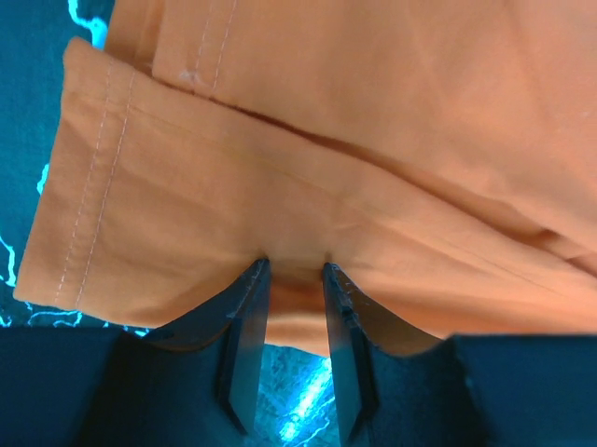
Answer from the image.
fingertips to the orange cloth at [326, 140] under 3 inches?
yes
